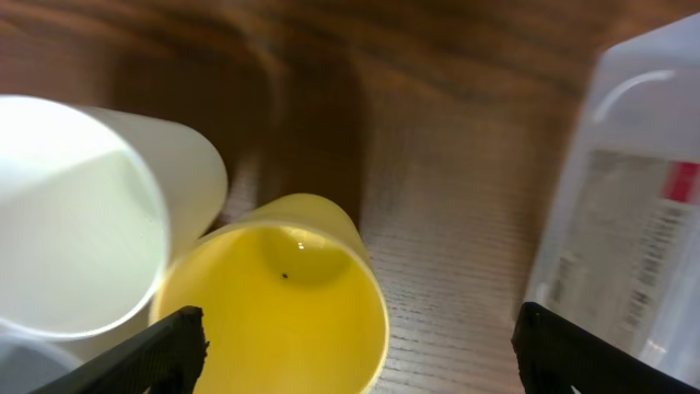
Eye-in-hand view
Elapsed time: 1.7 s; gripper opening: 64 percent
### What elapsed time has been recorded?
The recorded elapsed time is 1.7 s.

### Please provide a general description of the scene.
A yellow cup and pale cups stand close together on a brown, wood-grained surface. A clear plastic object with a printed label lies to the right, and two dark gripper fingers extend into view from the lower edge.

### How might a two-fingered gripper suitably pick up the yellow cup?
Grip it gently by the rim.

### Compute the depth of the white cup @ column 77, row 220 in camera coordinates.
148 mm

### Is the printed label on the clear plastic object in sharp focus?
No, it is blurred.

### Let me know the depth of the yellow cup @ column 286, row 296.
185 mm

